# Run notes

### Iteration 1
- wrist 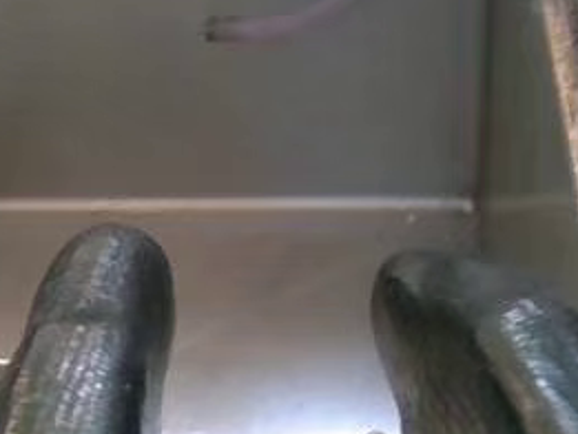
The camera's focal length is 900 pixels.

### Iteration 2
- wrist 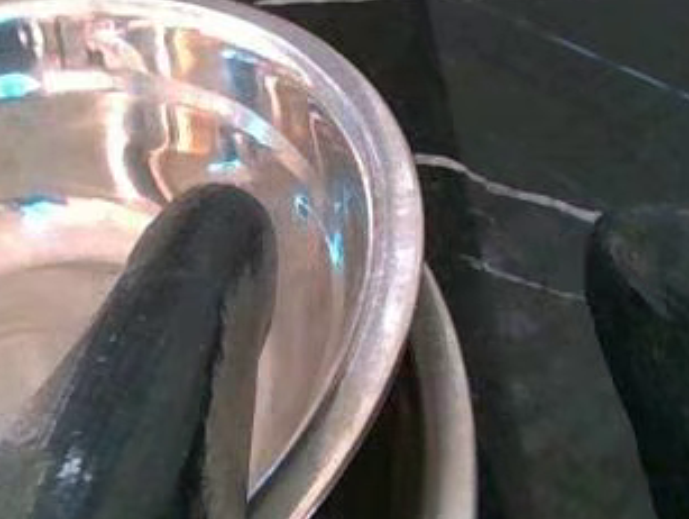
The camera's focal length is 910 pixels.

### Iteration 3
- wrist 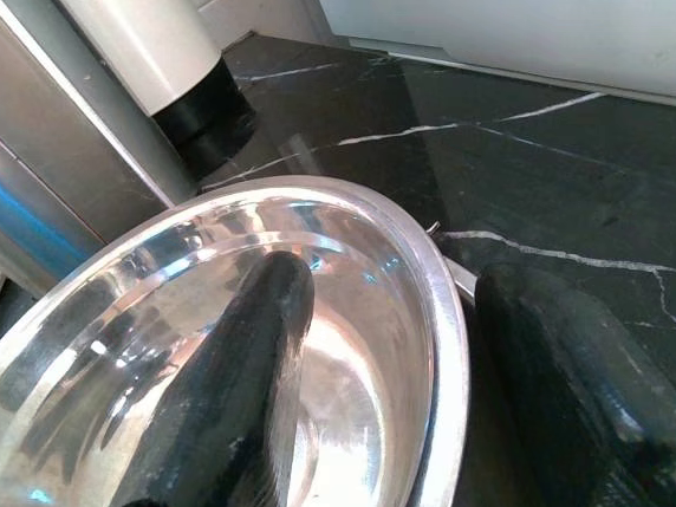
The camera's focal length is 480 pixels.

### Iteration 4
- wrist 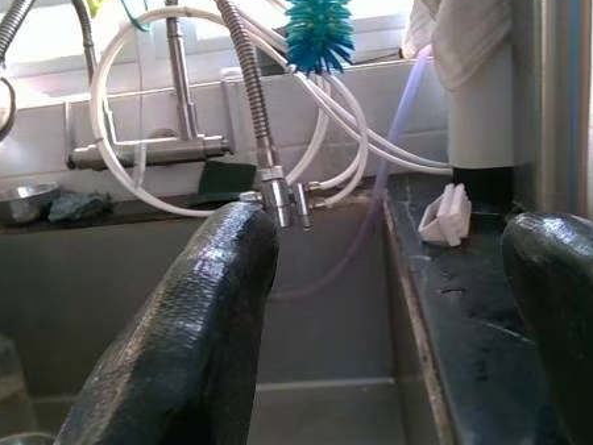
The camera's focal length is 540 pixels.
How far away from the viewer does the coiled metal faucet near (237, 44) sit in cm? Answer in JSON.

{"result_cm": 42}

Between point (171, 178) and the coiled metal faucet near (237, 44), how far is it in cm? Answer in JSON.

{"result_cm": 21}

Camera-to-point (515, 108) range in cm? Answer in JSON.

{"result_cm": 38}

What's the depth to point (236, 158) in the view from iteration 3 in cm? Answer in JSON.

{"result_cm": 30}

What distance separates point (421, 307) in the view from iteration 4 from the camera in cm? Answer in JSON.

{"result_cm": 29}

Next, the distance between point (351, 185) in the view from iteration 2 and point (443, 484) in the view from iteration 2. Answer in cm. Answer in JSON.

{"result_cm": 5}

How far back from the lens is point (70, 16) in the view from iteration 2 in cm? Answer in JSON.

{"result_cm": 17}

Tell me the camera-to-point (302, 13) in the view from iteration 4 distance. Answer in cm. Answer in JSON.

{"result_cm": 41}

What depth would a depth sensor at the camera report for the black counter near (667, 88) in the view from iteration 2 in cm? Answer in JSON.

{"result_cm": 21}

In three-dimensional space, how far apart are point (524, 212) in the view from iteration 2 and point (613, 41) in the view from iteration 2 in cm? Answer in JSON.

{"result_cm": 7}

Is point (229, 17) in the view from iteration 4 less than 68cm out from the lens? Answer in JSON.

{"result": true}

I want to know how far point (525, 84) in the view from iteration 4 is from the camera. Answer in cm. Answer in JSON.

{"result_cm": 35}

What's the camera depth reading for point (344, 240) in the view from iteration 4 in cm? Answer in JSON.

{"result_cm": 54}

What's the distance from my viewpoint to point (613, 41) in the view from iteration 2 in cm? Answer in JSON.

{"result_cm": 23}

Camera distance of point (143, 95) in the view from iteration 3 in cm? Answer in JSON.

{"result_cm": 30}

